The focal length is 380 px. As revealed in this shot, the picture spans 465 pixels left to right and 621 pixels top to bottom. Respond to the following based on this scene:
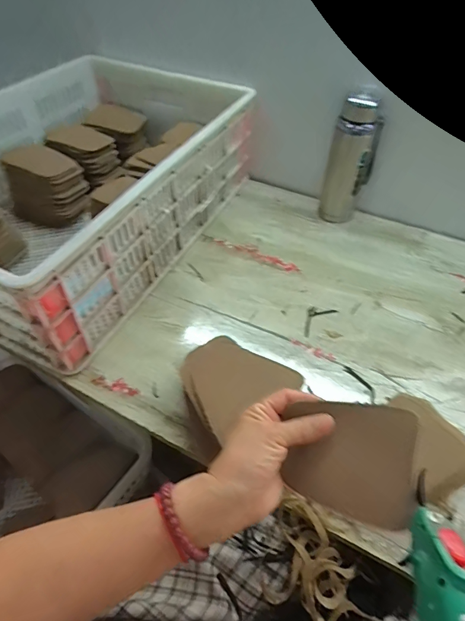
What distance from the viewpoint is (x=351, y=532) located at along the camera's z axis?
413 mm

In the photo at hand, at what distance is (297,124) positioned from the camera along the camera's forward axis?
6.162ft

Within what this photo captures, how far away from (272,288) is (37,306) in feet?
1.209

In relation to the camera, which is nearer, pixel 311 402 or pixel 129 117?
pixel 311 402

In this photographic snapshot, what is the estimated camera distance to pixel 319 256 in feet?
2.366

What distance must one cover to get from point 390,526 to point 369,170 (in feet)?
2.124

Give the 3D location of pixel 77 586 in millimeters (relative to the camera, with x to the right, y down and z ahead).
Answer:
(-108, 192, 264)

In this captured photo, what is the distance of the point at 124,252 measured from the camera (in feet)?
1.799

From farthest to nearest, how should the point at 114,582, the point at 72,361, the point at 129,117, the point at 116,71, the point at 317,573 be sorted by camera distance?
1. the point at 129,117
2. the point at 116,71
3. the point at 72,361
4. the point at 317,573
5. the point at 114,582

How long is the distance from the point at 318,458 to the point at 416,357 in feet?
1.052

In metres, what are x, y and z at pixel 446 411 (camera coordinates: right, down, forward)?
(0.286, 0.135, 0.506)

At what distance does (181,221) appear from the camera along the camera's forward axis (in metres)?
0.670

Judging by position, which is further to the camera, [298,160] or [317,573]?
[298,160]

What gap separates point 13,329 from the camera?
0.524 meters

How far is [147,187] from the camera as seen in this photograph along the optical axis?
526mm

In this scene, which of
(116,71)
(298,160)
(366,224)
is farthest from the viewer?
(298,160)

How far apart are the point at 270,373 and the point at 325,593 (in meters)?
0.235

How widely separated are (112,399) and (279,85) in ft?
5.761

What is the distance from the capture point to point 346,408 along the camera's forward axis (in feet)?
1.073

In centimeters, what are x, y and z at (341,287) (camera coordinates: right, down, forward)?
(19.2, -4.1, 66.8)

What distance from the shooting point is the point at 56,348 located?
1.595 feet

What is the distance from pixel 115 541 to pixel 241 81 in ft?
6.243

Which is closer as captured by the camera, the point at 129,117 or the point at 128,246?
the point at 128,246
